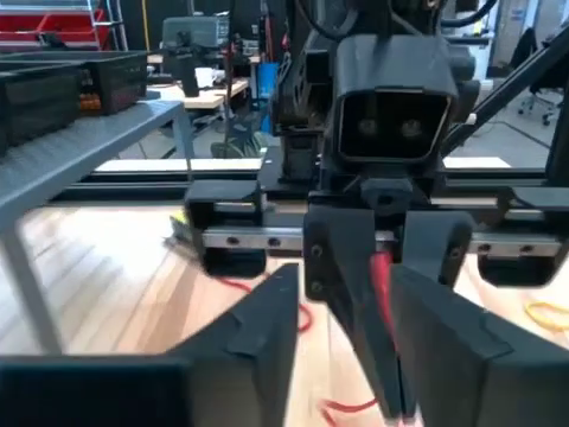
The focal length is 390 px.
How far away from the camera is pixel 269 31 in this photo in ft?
12.125

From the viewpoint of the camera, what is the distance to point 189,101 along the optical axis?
169.8 cm

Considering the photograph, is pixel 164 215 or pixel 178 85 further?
pixel 178 85

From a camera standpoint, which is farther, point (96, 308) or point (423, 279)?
point (96, 308)

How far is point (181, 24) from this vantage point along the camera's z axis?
227.6 centimetres

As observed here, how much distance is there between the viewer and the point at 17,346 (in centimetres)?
30.3

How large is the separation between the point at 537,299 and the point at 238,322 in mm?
345

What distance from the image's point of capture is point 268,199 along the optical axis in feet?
1.697

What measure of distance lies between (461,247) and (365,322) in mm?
56

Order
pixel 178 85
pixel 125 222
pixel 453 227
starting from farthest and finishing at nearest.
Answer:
1. pixel 178 85
2. pixel 125 222
3. pixel 453 227

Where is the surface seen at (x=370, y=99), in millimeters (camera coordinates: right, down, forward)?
(34, -45, 149)

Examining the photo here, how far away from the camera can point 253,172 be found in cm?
58.3

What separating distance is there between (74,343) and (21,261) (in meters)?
0.114

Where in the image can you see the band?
[379,285]

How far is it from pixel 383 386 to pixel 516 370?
0.283 feet

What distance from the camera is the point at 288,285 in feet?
0.295

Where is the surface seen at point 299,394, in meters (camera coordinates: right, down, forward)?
(0.010, 0.118, 0.249)

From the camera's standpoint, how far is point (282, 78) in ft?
1.485
